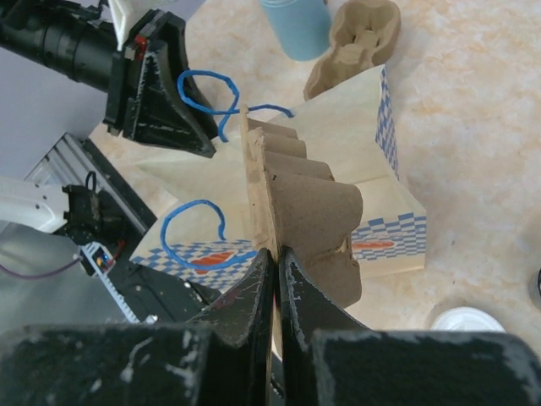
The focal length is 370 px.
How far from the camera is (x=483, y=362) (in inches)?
1.20

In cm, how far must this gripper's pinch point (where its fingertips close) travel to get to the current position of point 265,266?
3.0

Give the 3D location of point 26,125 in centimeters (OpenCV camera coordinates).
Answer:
(-52.4, -16.6, 80.6)

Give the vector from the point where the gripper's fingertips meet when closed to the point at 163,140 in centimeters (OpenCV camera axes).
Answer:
(-10.6, -8.1, 20.9)

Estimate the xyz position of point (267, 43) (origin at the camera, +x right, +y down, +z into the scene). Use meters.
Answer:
(-0.005, -0.320, 0.736)

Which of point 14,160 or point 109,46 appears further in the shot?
point 14,160

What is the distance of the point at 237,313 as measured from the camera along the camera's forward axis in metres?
0.082

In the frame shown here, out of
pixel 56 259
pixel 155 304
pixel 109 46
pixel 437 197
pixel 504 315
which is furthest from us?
pixel 56 259

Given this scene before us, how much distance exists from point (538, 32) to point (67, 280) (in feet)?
3.119

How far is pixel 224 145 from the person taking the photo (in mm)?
375

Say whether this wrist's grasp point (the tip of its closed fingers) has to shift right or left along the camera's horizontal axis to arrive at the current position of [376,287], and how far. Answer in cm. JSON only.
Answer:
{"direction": "right", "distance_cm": 15.4}

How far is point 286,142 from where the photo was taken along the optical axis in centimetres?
18.5

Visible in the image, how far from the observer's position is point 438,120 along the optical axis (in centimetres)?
56.8

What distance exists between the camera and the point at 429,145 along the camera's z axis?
562 millimetres

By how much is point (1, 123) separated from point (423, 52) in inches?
32.89

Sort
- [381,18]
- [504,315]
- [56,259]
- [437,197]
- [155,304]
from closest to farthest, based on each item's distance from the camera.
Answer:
[504,315] < [437,197] < [381,18] < [155,304] < [56,259]

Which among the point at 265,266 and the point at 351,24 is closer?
the point at 265,266

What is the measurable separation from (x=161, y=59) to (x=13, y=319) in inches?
29.43

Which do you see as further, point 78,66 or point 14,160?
point 14,160

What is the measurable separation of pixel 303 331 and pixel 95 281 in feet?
2.458

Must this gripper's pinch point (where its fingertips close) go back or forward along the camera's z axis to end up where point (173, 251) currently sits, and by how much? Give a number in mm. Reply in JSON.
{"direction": "forward", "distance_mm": 209}

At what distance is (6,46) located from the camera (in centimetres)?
31.0

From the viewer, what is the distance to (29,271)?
0.797 m

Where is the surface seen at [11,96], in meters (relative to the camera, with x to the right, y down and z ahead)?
(-0.519, -0.213, 0.753)

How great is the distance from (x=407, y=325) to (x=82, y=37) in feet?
1.654

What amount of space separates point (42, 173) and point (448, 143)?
0.862 meters

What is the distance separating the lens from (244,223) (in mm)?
324
